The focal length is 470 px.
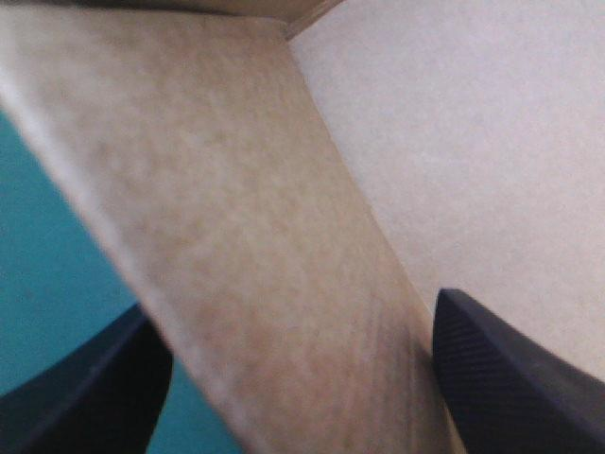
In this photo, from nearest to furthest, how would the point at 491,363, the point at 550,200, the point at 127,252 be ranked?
1. the point at 127,252
2. the point at 491,363
3. the point at 550,200

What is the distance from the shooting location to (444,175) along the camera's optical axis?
0.157 meters

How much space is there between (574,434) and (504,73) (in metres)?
0.113

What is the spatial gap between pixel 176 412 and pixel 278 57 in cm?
15.0

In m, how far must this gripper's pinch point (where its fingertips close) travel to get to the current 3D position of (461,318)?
0.039

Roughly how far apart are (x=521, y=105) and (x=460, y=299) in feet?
0.241

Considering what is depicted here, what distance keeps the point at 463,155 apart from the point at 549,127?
0.087 ft

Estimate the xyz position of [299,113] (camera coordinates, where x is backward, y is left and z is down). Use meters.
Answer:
(-0.139, 0.000, -0.027)

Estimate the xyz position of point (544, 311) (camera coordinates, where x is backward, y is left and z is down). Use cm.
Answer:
(-16.3, -8.4, 3.7)

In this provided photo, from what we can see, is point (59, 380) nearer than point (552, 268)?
Yes

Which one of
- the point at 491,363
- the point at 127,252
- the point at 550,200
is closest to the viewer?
the point at 127,252

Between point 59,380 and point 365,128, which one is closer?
point 59,380

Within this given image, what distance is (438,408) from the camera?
0.120m

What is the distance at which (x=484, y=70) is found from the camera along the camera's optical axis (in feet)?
0.484

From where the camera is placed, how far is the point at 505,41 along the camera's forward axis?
0.475ft

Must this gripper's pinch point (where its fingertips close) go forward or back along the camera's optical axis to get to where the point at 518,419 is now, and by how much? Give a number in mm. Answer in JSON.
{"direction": "back", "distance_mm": 41}

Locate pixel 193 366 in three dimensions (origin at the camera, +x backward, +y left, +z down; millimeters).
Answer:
(-64, 14, 22)

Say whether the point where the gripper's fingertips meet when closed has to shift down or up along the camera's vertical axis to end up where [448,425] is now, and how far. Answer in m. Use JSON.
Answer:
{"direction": "down", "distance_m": 0.026}

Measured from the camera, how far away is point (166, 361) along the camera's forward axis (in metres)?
0.114

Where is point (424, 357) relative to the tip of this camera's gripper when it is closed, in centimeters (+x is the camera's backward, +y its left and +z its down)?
(-1.4, -3.4, 1.2)

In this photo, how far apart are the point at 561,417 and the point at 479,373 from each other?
0.028 metres

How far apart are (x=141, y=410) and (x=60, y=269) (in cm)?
11.4

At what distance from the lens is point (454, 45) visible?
0.484 feet

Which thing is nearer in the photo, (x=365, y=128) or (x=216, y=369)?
(x=216, y=369)

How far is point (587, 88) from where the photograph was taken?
0.472ft

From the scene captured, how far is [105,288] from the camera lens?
0.191 meters

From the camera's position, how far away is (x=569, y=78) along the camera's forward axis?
0.473ft
